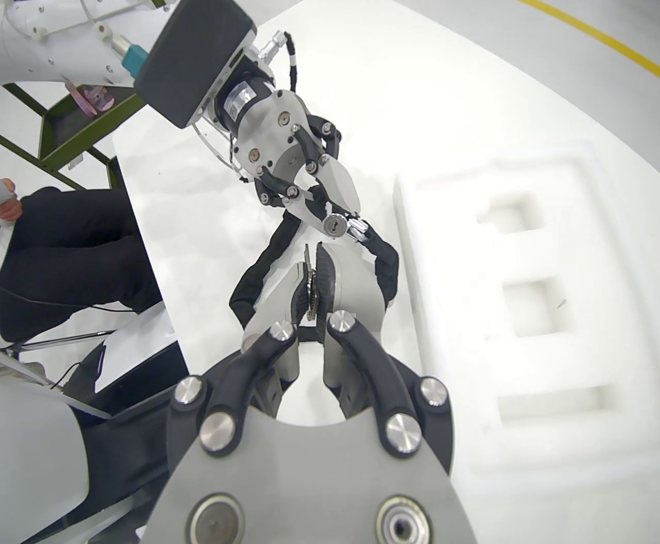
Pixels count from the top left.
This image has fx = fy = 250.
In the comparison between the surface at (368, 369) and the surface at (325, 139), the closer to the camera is the surface at (368, 369).
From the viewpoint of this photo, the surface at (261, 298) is 30.5 centimeters away.
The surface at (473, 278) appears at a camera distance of 22.6 centimeters.
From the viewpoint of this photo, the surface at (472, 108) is 31.6 centimeters away.
